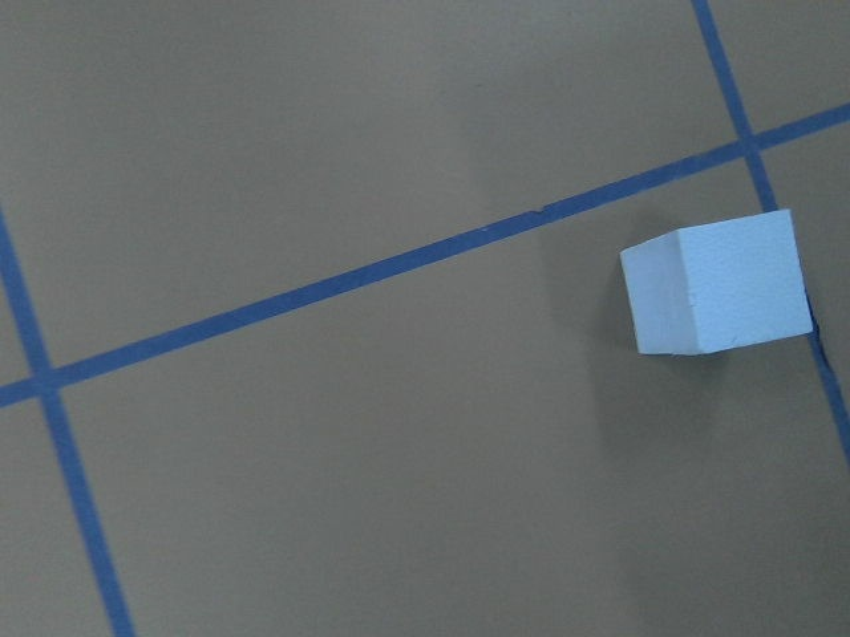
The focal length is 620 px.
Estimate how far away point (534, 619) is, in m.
0.335
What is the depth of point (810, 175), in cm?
36.3
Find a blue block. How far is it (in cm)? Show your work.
Location: (715, 285)
Endpoints: (703, 225), (727, 348)
Size in the image = sqrt((727 - 703)^2 + (348 - 225)^2) = 125 px
Real size: about 5.8 cm
Depth = focal length * real size / size in the image = 620 * 5.8 / 125 = 28.8 cm
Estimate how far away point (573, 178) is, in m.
0.346
